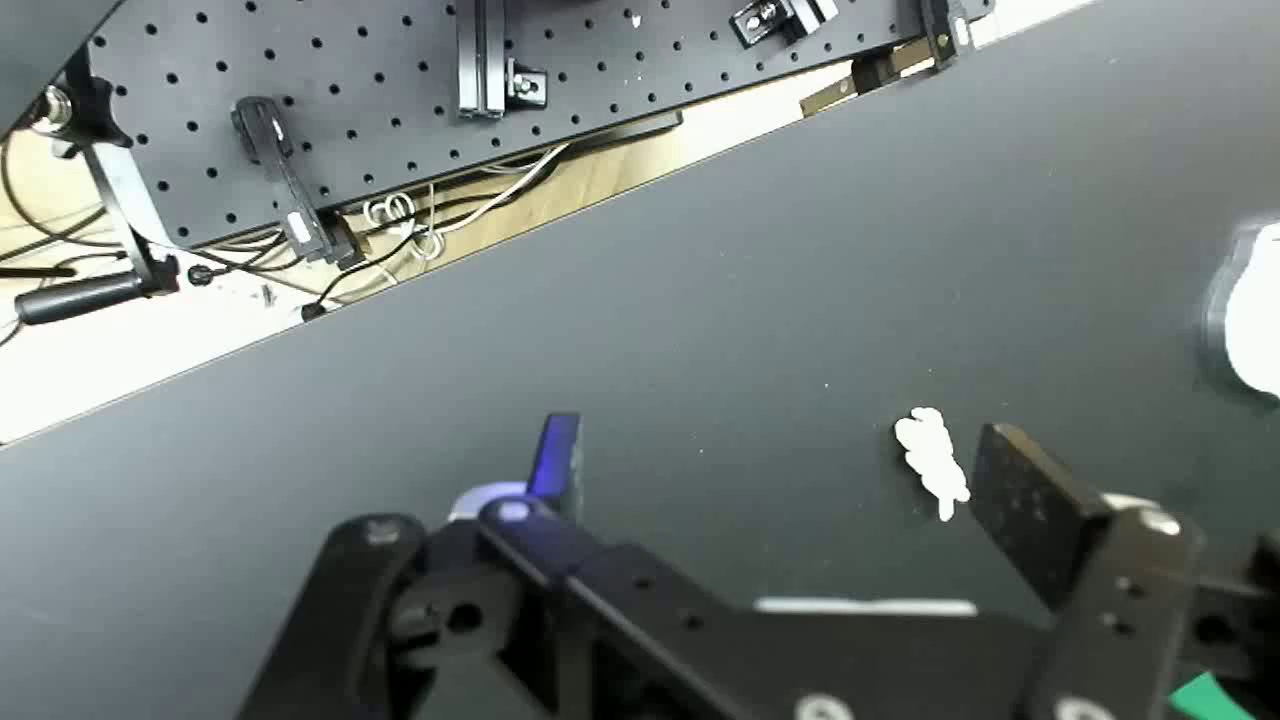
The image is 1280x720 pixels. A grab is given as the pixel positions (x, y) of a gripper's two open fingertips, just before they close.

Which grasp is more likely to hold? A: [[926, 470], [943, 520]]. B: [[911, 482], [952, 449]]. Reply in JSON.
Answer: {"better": "B", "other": "finger_hits_object"}

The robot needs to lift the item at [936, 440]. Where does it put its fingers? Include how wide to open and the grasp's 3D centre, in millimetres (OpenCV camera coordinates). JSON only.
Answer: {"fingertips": [[892, 474], [958, 444]], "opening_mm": 69, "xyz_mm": [250, 85, 650]}

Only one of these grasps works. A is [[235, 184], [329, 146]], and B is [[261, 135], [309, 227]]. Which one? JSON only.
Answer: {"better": "A", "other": "too_narrow"}

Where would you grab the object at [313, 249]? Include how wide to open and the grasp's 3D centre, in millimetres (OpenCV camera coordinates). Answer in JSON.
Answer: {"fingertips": [[257, 189], [316, 172]], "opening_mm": 37, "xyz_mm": [-230, -118, 475]}

